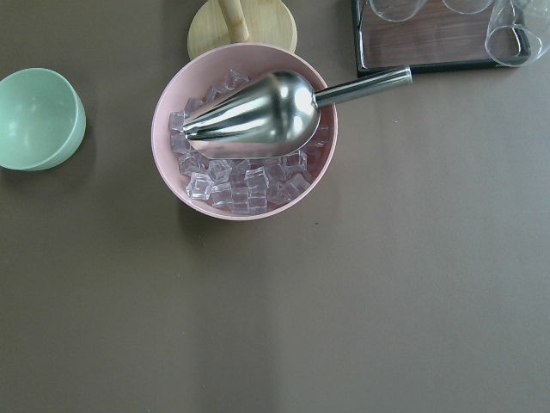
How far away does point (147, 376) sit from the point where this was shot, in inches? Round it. 18in
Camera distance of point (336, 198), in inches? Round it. 19in
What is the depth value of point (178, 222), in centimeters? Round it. 50cm
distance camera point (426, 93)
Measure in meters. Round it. 0.50m
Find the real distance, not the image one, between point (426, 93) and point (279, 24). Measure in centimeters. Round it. 21cm
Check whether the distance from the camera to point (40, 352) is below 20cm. no
